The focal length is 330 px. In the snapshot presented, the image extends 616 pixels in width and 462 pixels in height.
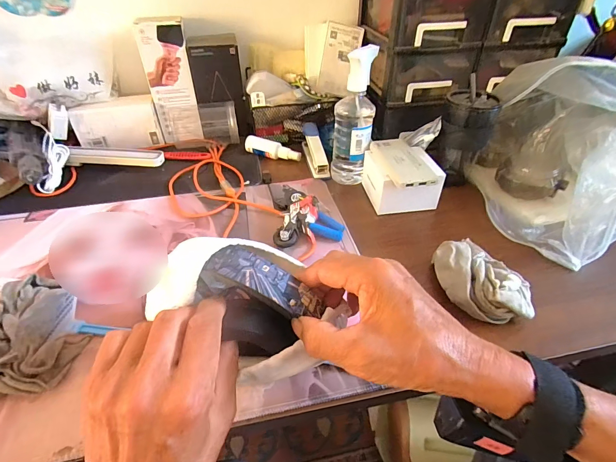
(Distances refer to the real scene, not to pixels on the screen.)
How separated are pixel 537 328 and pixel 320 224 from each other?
1.652 feet

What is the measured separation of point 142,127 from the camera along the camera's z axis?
0.71 metres

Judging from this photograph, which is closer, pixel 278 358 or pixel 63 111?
pixel 278 358

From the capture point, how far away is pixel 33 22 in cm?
65.5

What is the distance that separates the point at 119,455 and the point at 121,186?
528mm

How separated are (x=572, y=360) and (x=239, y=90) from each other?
863 millimetres

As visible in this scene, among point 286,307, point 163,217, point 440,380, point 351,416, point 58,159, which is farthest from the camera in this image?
point 351,416

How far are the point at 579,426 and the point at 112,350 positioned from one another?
0.28 metres

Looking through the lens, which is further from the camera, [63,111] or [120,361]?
[63,111]

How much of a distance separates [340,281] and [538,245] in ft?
1.27

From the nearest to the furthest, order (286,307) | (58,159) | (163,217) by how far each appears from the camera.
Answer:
1. (286,307)
2. (163,217)
3. (58,159)

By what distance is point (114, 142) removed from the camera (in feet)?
2.33

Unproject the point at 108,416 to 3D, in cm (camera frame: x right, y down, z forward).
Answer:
(-11.0, 10.3, 18.4)

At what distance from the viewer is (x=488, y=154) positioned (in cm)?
61.4

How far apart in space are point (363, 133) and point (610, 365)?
59.3 centimetres

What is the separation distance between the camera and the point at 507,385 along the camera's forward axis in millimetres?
194

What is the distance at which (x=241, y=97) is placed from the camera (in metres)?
0.74

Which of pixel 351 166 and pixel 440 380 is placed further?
pixel 351 166

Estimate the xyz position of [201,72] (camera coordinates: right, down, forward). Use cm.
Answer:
(-22.2, -33.0, 69.4)

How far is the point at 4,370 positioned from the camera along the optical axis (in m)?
0.30

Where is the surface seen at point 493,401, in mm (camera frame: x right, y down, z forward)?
(110, 101, 198)

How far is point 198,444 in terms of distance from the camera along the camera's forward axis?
0.645ft

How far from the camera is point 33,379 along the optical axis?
0.31m
